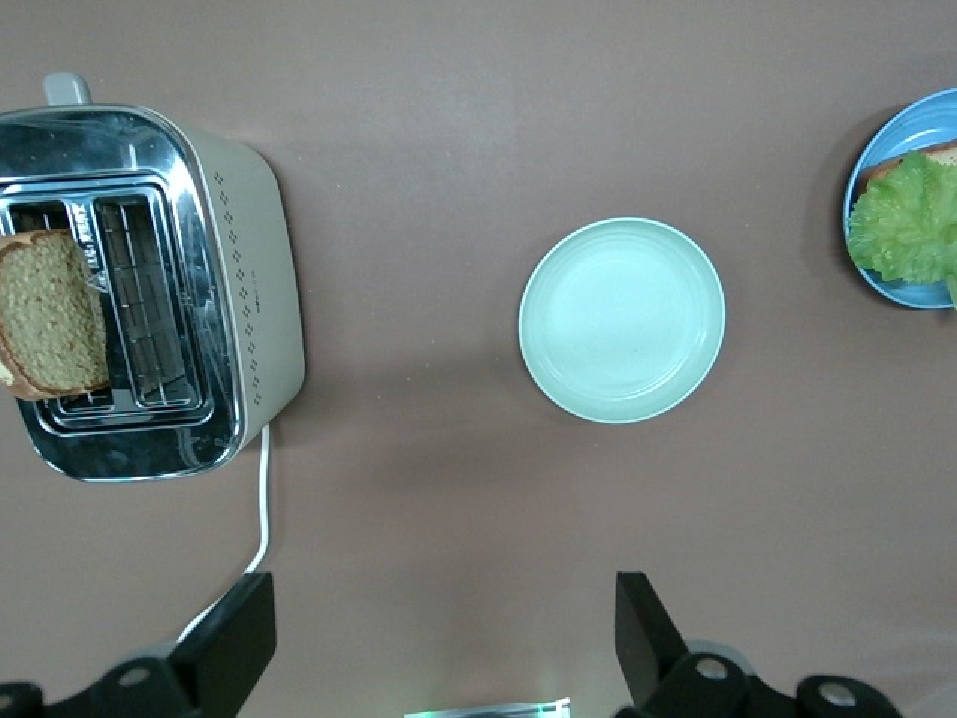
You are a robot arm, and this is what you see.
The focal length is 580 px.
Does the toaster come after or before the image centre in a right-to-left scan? After
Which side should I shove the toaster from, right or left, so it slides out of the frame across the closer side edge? Right
